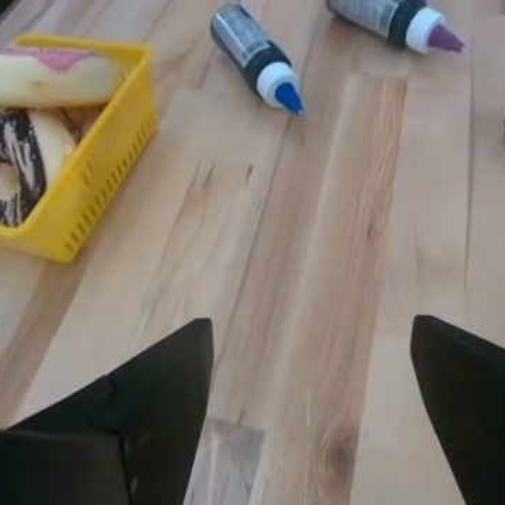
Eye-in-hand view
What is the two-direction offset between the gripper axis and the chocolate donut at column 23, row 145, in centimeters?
Shift 15.3 centimeters left and 2.8 centimeters up.
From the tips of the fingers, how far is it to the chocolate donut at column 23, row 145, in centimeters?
I'd put it at 22.5 centimeters.
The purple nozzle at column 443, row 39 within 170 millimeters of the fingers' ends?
No.
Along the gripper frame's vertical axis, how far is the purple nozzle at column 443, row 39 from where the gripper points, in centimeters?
Go 9.1 centimeters up.
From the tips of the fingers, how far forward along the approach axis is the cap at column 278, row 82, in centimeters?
Something like 23.7 centimeters.
